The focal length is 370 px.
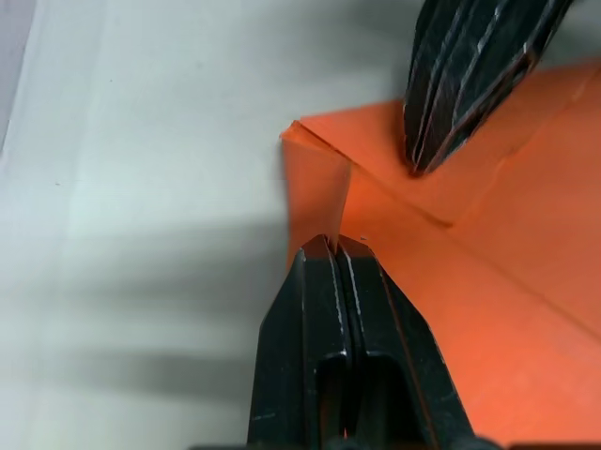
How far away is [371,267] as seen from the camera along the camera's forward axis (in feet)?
0.245

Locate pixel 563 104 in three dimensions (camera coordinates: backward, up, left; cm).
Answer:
(-10.4, 3.4, -7.5)

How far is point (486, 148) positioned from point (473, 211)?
0.065 ft

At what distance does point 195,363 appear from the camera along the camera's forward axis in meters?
0.119

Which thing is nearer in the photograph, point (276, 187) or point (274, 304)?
point (274, 304)

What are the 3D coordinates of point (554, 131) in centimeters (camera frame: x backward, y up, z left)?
(-10.3, 2.6, -7.1)

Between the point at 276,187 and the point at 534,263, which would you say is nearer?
the point at 534,263

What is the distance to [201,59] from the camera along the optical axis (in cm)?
16.1

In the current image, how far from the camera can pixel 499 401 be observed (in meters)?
0.088

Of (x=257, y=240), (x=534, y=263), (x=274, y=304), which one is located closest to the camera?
(x=274, y=304)

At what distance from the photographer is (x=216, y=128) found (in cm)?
14.6

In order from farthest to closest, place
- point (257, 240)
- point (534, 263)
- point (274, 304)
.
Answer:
1. point (257, 240)
2. point (534, 263)
3. point (274, 304)

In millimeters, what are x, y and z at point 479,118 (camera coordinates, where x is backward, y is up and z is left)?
(-99, 28, -48)

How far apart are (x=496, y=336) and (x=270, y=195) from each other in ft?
0.261

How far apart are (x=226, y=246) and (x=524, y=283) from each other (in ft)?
0.295

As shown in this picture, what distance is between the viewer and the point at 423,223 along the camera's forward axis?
0.344ft

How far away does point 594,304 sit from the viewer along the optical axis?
8.9cm

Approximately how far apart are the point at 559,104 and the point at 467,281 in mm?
59

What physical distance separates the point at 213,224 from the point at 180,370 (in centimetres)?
5.0

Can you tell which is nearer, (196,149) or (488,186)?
(488,186)

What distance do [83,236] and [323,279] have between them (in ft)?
0.417

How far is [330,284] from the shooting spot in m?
0.070

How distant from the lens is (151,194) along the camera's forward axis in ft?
0.484
